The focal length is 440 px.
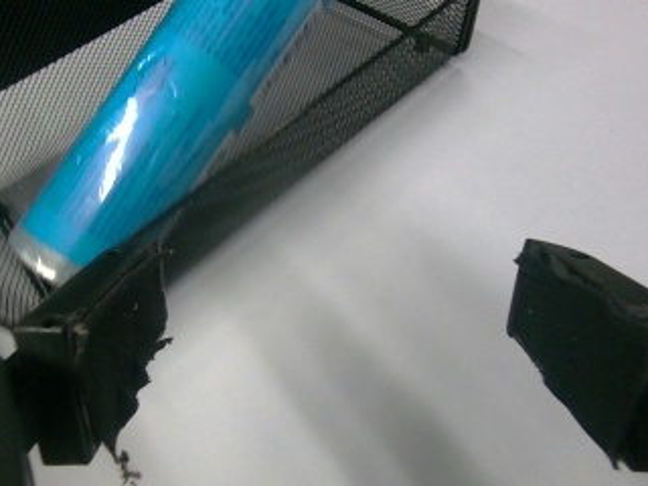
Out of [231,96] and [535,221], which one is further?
[535,221]

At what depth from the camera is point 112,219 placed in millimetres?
182

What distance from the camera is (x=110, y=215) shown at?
18.2 cm

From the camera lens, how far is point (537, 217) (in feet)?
0.79

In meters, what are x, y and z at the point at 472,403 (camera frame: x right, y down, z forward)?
(0.065, 0.070, 0.197)

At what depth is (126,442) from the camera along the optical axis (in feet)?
0.66

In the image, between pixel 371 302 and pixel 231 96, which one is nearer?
pixel 231 96

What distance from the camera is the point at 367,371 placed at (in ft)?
0.68

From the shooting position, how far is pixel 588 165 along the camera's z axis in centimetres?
25.5

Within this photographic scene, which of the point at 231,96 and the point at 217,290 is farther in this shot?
the point at 217,290

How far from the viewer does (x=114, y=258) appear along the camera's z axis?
79mm

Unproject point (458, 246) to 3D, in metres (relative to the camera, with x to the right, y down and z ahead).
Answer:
(0.070, 0.002, 0.237)

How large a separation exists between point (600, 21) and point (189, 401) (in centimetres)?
35.9

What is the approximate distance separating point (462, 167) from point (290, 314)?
13.3 cm

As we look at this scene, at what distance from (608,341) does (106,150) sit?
183mm

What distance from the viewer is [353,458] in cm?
19.0

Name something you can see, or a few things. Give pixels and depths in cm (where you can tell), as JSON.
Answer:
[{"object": "glossy blue cylinder", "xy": [169, 122], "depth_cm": 18.4}, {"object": "mesh", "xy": [351, 92]}]

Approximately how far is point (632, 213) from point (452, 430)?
0.15 m
